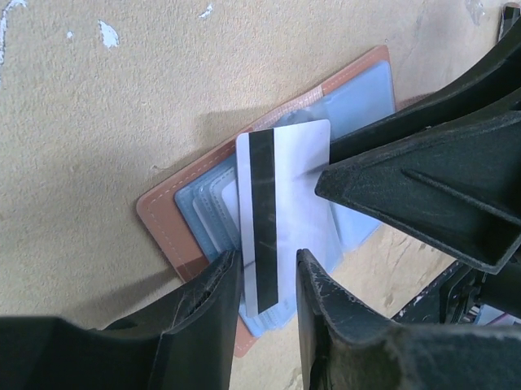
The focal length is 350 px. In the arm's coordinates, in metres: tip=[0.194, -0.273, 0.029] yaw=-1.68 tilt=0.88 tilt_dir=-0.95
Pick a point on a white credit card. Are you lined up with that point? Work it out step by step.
White credit card: pixel (282, 153)
Spot straight below the gripper: (254, 250)
Gap right in the image ≈ 0.014 m
Gap up in the image ≈ 0.042 m
Image right, in the arm's axes = (cos(yaw), sin(yaw)) = (cos(-1.68), sin(-1.68)) = (-0.109, -0.994)
Image up, in the arm's axes = (-sin(yaw), cos(yaw)) = (0.994, -0.109)
Move = gap right × image right + gap up × image up = 0.014 × (-0.109, -0.994) + 0.042 × (0.994, -0.109) = (0.040, -0.018) m
New position = tip + move = (0.194, -0.273) + (0.040, -0.018) = (0.234, -0.291) m
Length of the move = √(0.040² + (-0.018)²) = 0.044 m
Lined up (within 0.02 m)? 0.044 ≥ 0.02, so no
